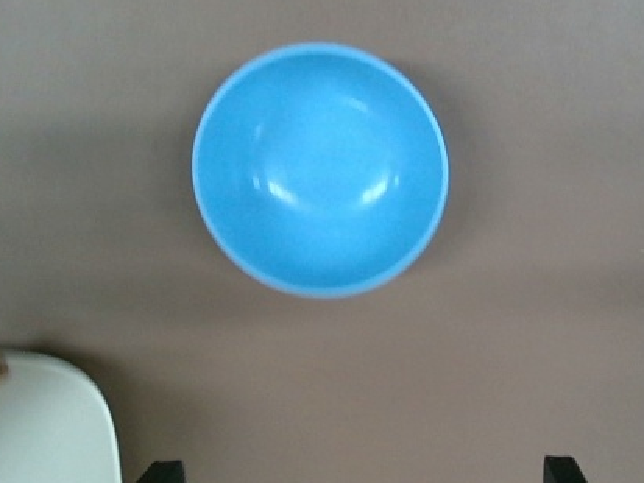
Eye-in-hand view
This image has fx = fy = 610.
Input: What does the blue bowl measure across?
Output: 13.3 centimetres.
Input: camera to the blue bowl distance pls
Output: 36.6 centimetres.
